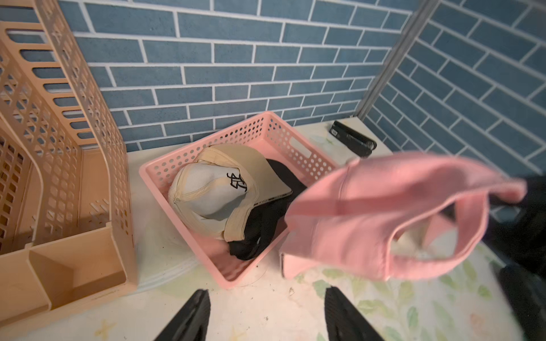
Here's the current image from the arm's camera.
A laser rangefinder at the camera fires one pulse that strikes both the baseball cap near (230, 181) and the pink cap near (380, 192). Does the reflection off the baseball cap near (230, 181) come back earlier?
No

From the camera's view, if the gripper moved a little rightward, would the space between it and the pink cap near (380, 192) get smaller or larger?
Smaller

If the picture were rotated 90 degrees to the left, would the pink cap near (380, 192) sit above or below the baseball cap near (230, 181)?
Above

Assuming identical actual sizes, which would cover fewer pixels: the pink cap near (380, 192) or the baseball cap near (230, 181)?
The baseball cap

